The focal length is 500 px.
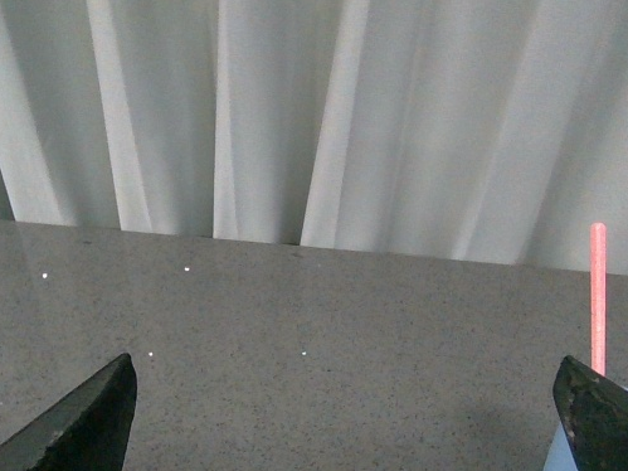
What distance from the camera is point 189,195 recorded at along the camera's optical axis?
67.2cm

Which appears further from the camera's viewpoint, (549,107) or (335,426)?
(549,107)

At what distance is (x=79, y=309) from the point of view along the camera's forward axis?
0.528 meters

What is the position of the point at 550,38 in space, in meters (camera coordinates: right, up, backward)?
(0.238, 0.198, -0.525)

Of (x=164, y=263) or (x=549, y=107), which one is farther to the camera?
(x=164, y=263)

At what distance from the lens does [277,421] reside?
0.413 meters

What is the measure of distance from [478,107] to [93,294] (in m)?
0.481

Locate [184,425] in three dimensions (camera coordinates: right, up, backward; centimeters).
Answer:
(-10.7, -15.7, -40.3)

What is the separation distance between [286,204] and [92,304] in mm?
266

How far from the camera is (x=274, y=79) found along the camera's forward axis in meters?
0.566

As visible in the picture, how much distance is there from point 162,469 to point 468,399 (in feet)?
0.884

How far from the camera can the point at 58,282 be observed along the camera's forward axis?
57.1 cm

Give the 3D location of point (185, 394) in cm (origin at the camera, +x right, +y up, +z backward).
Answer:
(-11.3, -14.1, -43.1)

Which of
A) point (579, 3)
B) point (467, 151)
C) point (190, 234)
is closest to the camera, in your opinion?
point (579, 3)

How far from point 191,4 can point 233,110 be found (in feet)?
0.382

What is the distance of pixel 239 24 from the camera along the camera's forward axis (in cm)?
52.1

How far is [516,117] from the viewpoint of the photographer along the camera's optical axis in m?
0.570

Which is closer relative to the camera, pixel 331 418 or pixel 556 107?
pixel 331 418

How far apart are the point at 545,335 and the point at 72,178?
0.606 m

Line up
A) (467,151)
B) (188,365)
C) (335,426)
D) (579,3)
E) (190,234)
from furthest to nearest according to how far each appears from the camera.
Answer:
(190,234)
(467,151)
(579,3)
(188,365)
(335,426)

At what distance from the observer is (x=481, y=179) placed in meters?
0.621

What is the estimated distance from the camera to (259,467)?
373 mm

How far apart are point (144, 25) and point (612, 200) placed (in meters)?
0.574
